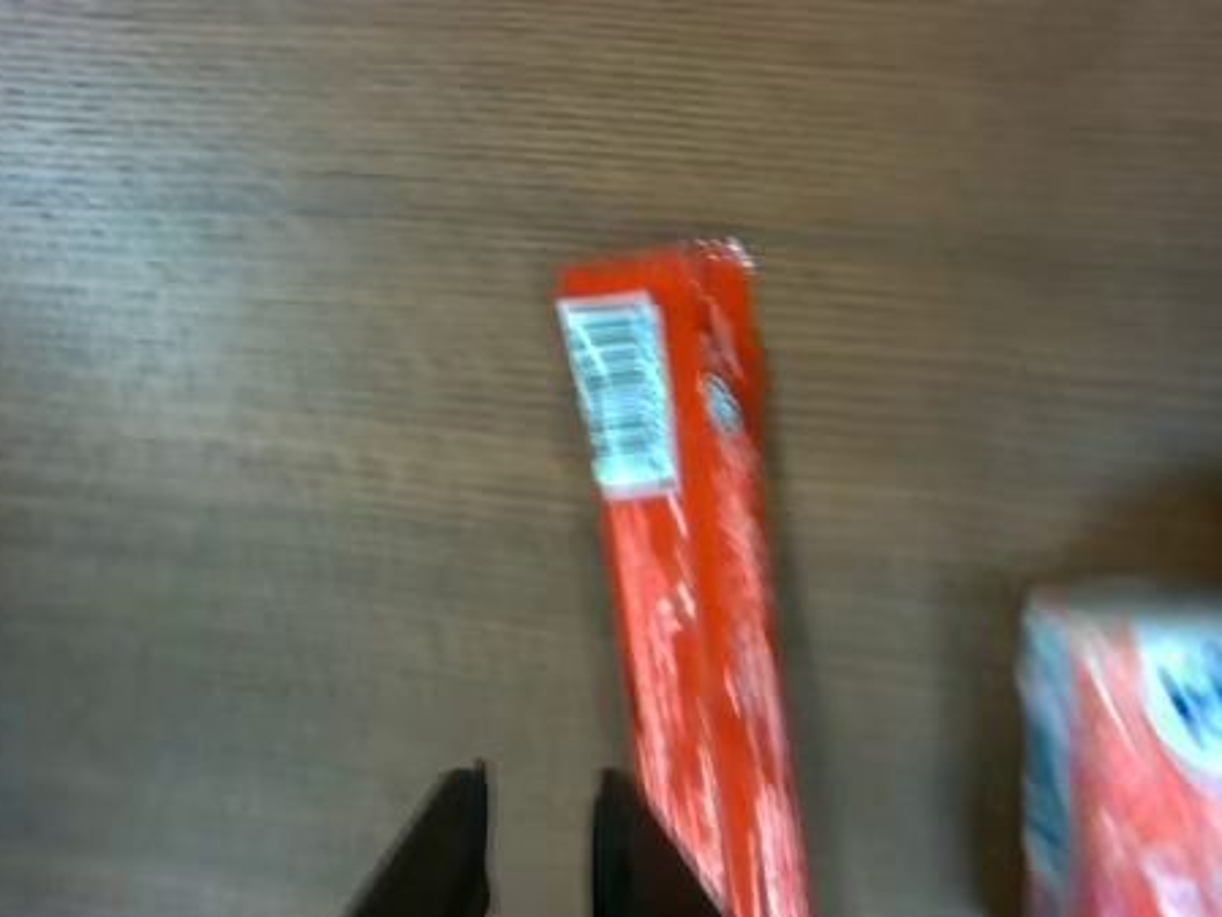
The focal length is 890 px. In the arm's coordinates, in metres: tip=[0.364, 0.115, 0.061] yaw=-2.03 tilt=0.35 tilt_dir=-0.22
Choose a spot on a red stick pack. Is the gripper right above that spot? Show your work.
Red stick pack: pixel (698, 627)
Where the gripper would land: (574, 639)
Error right in the picture ~ 0.021 m
Error up in the picture ~ 0.009 m
Picture right, in the arm's axes = (cos(yaw), sin(yaw)) = (cos(-2.03), sin(-2.03)) = (-0.443, -0.896)
Picture up, in the arm's axes = (-sin(yaw), cos(yaw)) = (0.896, -0.443)
Move = error right * picture right + error up * picture up = 0.021 * (-0.443, -0.896) + 0.009 * (0.896, -0.443) = (-0.001, -0.023) m
New position = tip + move = (0.364, 0.115) + (-0.001, -0.023) = (0.363, 0.092) m
Length of the move = sqrt((-0.001)**2 + (-0.023)**2) = 0.023 m
Lined up (within 0.02 m)? 0.023 >= 0.02, so no
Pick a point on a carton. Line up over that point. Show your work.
Carton: pixel (1215, 793)
Where the gripper would land: (574, 639)
Error right in the picture ~ 0.095 m
Error up in the picture ~ -0.012 m
Picture right, in the arm's axes = (cos(yaw), sin(yaw)) = (cos(-2.03), sin(-2.03)) = (-0.443, -0.896)
Picture up, in the arm's axes = (-sin(yaw), cos(yaw)) = (0.896, -0.443)
Move = error right * picture right + error up * picture up = 0.095 * (-0.443, -0.896) + (-0.012) * (0.896, -0.443) = (-0.053, -0.080) m
New position = tip + move = (0.364, 0.115) + (-0.053, -0.080) = (0.311, 0.035) m
Length of the move = sqrt((-0.053)**2 + (-0.080)**2) = 0.096 m
Lined up before moving (within 0.02 m)? 0.096 >= 0.02, so no
